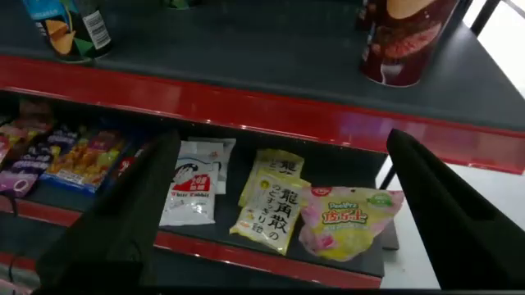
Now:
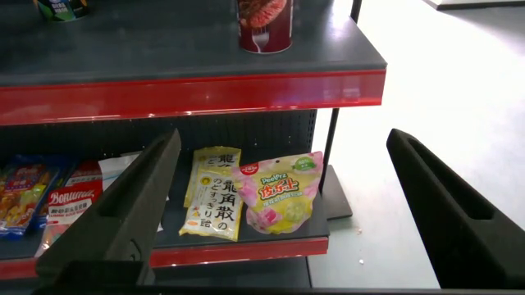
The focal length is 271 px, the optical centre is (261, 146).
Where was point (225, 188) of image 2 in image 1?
[283, 196]
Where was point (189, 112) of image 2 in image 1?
[292, 135]
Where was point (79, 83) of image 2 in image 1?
[192, 83]
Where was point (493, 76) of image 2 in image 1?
out of view
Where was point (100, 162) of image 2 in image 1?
hidden
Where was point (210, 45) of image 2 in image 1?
[325, 63]
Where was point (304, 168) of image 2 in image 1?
[380, 204]
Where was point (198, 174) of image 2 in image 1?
[258, 175]
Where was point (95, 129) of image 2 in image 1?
hidden
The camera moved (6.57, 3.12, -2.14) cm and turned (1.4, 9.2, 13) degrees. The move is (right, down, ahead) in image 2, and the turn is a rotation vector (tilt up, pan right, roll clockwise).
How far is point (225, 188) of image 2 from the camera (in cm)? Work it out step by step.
In image 1: (283, 196)
Lens distortion: small
Corrected for the turn = (283, 196) rotated by (-1.4, -9.2, -13) degrees = (251, 201)
Disparity in x = 251 - 225 = 26 px
Pixels from centre = 251 - 261 = -10 px
Depth = (focal length * move right - pixels from centre * move ahead) / disparity = (271 * 6.57 - (-10) * (-2.14)) / 26 = (1780.47 - 21.4) / 26 = 1759.07 / 26 = 67.7 cm
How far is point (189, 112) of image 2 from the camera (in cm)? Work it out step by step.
In image 1: (292, 135)
Lens distortion: small
Corrected for the turn = (292, 135) rotated by (-1.4, -9.2, -13) degrees = (246, 140)
Disparity in x = 246 - 189 = 57 px
Pixels from centre = 246 - 261 = -15 px
Depth = (focal length * move right - pixels from centre * move ahead) / disparity = (271 * 6.57 - (-15) * (-2.14)) / 57 = (1780.47 - 32.1) / 57 = 1748.37 / 57 = 30.7 cm
